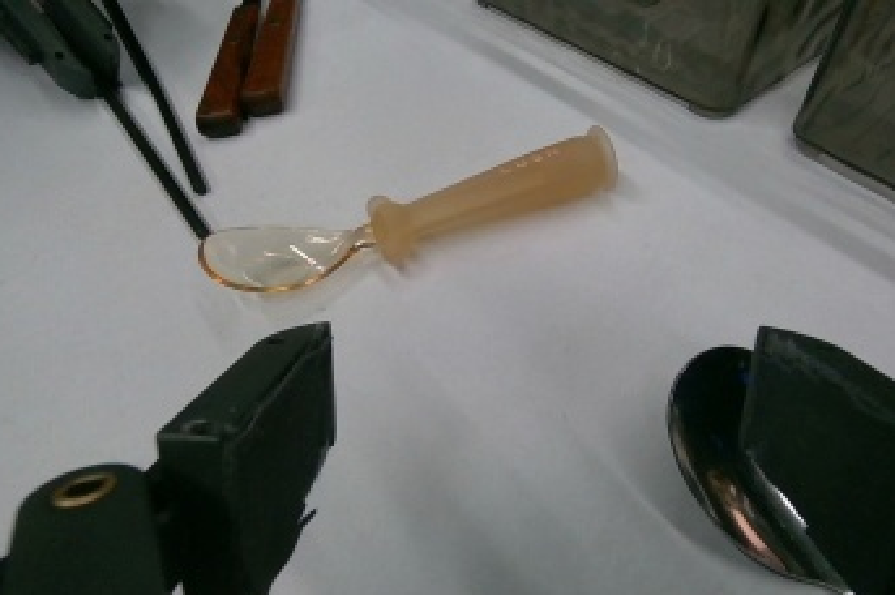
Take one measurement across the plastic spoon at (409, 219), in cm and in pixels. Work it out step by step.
True span ≈ 12.7 cm
Edge pixels: (209, 276), (614, 163)
Span in pixels = √((614 − 209)² + (276 − 163)²) = 420 px
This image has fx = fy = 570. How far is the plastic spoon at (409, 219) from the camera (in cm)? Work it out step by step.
Distance = focal length × true span ÷ span in pixels = 570 × 12.7 ÷ 420 = 17.2 cm
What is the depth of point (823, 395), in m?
0.075
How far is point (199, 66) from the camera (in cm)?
26.5
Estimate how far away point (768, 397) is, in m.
0.087
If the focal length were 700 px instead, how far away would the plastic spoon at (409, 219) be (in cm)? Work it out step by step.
Distance = focal length × true span ÷ span in pixels = 700 × 12.7 ÷ 420 = 21.2 cm
